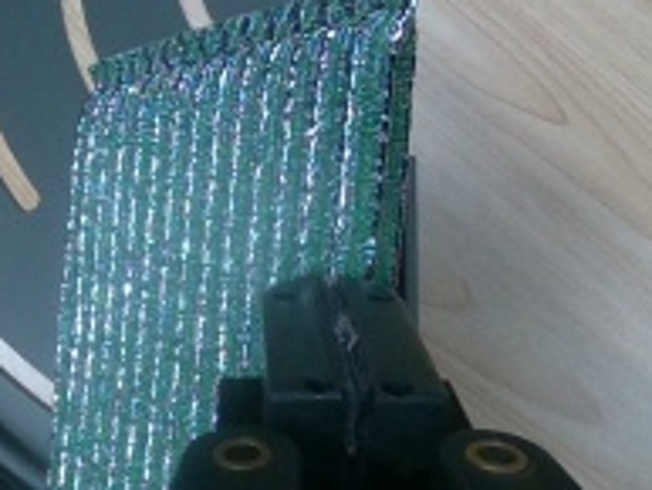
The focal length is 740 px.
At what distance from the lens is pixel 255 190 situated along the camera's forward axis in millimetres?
143

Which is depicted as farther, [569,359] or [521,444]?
[569,359]

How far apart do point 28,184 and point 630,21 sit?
20.1 centimetres

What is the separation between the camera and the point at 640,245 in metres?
0.234

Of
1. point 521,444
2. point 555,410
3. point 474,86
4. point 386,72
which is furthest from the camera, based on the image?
point 474,86

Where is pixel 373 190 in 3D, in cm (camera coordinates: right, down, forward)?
(0.7, -0.9, 12.2)

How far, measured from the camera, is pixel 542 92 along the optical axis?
244 millimetres

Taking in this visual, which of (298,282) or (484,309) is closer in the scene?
(298,282)

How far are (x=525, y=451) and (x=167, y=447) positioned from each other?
9.5cm

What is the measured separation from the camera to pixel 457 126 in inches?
9.52

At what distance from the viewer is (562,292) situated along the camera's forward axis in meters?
0.231

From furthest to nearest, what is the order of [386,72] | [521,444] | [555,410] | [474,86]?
1. [474,86]
2. [555,410]
3. [386,72]
4. [521,444]

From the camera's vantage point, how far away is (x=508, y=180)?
23.8 centimetres

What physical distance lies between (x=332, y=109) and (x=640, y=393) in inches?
5.80

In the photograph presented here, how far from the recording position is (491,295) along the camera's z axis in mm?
230

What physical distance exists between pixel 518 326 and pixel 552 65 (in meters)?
0.084

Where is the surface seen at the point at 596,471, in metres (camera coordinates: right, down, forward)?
(0.079, 0.067, 0.219)

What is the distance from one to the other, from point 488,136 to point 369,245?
13.2 cm

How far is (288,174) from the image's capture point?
0.137m

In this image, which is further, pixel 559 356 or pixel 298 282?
pixel 559 356

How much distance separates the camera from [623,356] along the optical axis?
0.227 metres

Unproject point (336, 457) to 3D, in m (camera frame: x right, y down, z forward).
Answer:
(0.001, 0.023, 0.079)

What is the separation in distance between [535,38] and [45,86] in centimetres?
16.1
